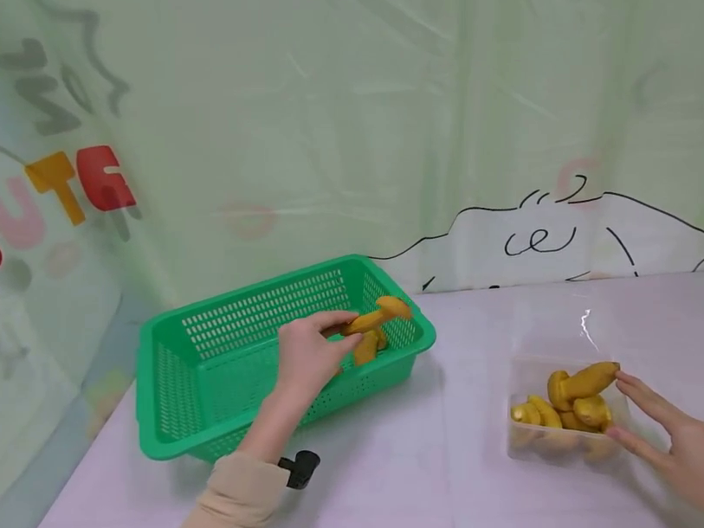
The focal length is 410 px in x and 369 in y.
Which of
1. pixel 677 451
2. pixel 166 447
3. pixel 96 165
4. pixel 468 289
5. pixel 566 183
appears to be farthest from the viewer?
pixel 468 289

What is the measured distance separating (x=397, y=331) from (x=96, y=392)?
0.42 metres

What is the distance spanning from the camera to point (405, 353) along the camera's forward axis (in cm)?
49.6

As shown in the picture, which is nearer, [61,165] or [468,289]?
[61,165]

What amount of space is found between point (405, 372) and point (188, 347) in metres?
0.33

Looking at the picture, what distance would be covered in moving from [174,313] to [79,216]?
0.18m

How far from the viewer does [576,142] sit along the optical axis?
515 millimetres

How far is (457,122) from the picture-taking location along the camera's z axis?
527mm

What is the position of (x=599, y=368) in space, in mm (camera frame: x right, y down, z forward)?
(279, 131, 434)

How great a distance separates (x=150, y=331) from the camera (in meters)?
0.61

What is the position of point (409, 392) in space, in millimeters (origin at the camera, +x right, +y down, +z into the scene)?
(80, 196, 562)

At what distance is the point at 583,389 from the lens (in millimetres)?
446

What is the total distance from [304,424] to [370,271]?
0.872 feet

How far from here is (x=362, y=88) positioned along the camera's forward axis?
504mm

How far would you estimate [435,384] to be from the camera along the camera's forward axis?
568 millimetres

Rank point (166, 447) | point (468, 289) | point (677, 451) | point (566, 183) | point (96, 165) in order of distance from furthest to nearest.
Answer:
1. point (468, 289)
2. point (96, 165)
3. point (566, 183)
4. point (166, 447)
5. point (677, 451)

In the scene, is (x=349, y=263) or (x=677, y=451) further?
(x=349, y=263)

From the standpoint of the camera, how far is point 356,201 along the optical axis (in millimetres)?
621

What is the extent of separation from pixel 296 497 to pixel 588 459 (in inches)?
12.95

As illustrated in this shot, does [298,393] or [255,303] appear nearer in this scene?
[298,393]

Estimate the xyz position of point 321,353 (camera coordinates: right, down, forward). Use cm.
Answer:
(-3.0, 10.1, 42.7)

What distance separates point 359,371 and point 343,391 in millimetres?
58

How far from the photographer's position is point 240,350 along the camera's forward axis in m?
0.70
